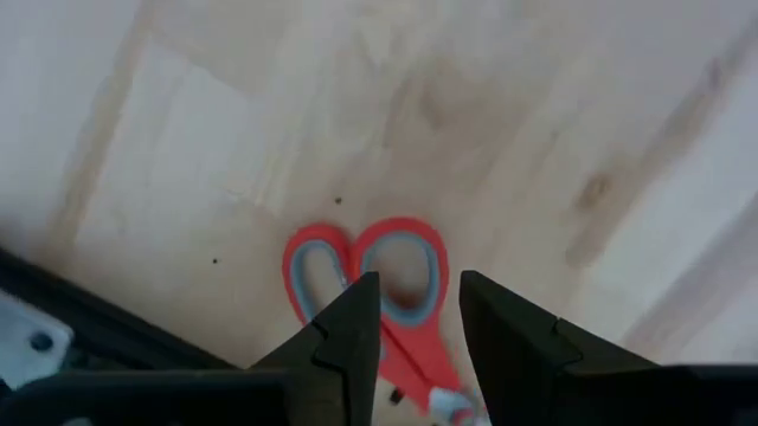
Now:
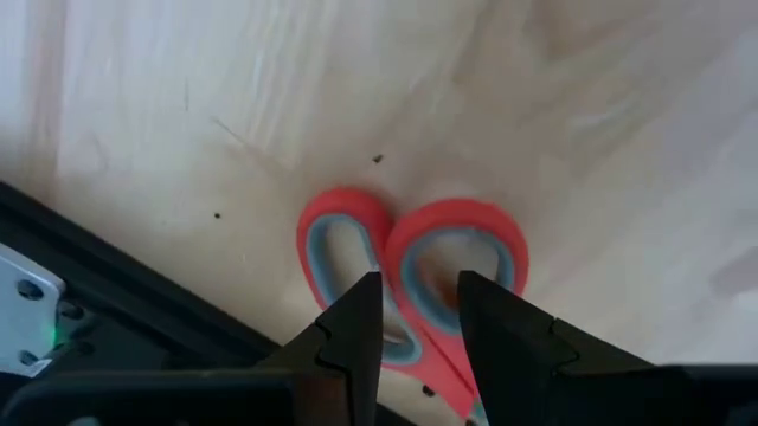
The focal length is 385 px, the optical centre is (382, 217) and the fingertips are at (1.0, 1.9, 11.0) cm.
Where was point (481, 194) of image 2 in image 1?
[411, 214]
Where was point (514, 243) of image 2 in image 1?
[436, 245]
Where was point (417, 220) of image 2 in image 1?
[369, 236]
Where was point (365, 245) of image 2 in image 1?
[333, 263]
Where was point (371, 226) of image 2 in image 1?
[338, 246]
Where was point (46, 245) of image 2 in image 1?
[57, 305]
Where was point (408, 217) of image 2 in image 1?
[363, 235]
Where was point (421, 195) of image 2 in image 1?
[370, 220]
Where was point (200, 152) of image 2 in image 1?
[206, 210]
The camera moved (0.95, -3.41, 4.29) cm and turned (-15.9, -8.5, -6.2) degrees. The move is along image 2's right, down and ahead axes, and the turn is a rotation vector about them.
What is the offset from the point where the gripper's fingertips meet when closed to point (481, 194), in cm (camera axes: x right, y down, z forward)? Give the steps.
In image 1: (411, 214)
Lens distortion: small
Without the rotation = (411, 214) rotated by (15.9, 8.5, 6.2) degrees = (478, 109)
Parallax in y = 109 − 194 = -85 px
Pixels from centre = 109 − 217 = -108 px
Depth = (focal length × move down − pixels from centre × move ahead) / parallax = (385 × (-3.41) − (-108) × 4.29) / (-85) = (-1312.85 − (-463.32)) / (-85) = -849.53 / (-85) = 10.0 cm
Right of the camera = (x − centre x) × depth / focal length = (481 − 382) × 10.0 / 385 = 2.6 cm
Down from the camera = (y − centre y) × depth / focal length = (194 − 217) × 10.0 / 385 = -0.6 cm
From the fingertips = (right, down, depth) − fingertips = (2.6, -0.6, 10.0) − (1.0, 1.9, 11.0) = (1.6, -2.5, -1.0) cm
Between the fingers? no
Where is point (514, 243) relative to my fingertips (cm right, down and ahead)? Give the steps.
In image 1: (436, 245)
Lens distortion: small
Without the rotation = (436, 245) rotated by (15.9, 8.5, 6.2) degrees = (500, 145)
Parallax in y = 145 − 243 = -98 px
Pixels from centre = 145 − 217 = -72 px
Depth = (focal length × move down − pixels from centre × move ahead) / parallax = (385 × (-3.41) − (-72) × 4.29) / (-98) = (-1312.85 − (-308.88)) / (-98) = -1003.97 / (-98) = 10.2 cm
Right of the camera = (x − centre x) × depth / focal length = (514 − 382) × 10.2 / 385 = 3.5 cm
Down from the camera = (y − centre y) × depth / focal length = (243 − 217) × 10.2 / 385 = 0.7 cm
From the fingertips = (right, down, depth) − fingertips = (3.5, 0.7, 10.2) − (1.0, 1.9, 11.0) = (2.5, -1.2, -0.8) cm
Between the fingers? maybe
